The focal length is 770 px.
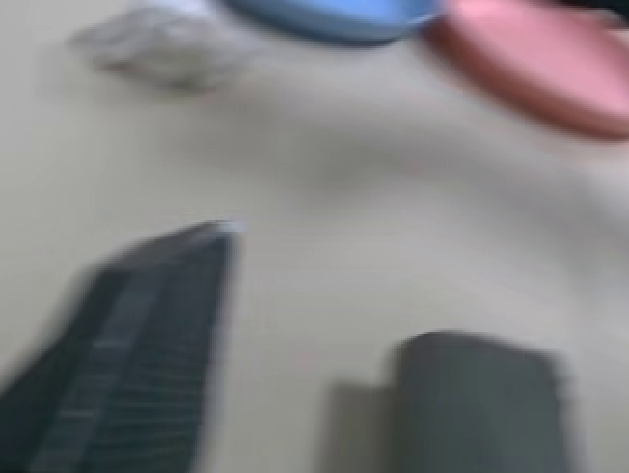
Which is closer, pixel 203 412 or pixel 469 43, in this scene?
pixel 203 412

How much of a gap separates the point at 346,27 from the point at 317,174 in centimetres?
13.6

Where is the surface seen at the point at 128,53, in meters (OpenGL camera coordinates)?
(-0.082, 0.082, -0.345)

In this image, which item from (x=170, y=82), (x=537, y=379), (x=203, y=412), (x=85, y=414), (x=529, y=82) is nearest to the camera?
(x=85, y=414)

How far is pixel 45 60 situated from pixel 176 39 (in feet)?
0.187

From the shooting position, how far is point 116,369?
0.068 m

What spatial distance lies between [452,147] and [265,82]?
0.340ft

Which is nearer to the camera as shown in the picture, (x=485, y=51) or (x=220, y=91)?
(x=220, y=91)

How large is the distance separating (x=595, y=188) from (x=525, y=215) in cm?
7.5

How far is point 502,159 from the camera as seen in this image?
0.406 meters

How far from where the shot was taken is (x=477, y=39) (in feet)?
1.552

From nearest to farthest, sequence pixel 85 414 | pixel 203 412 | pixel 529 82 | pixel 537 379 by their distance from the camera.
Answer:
pixel 85 414 → pixel 203 412 → pixel 537 379 → pixel 529 82

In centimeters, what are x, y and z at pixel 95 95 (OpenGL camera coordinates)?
(-9.2, 6.1, -33.2)

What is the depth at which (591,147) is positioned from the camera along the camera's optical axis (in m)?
0.457

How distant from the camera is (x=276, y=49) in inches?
16.39

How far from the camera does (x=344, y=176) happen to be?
34.6 cm

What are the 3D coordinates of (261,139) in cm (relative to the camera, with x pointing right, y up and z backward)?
(-2.3, 4.4, -34.7)

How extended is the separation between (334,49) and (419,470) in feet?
0.960

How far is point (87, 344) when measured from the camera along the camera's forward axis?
70mm

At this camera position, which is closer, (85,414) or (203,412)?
(85,414)

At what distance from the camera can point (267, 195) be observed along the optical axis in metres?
0.317

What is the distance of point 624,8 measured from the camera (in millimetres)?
290
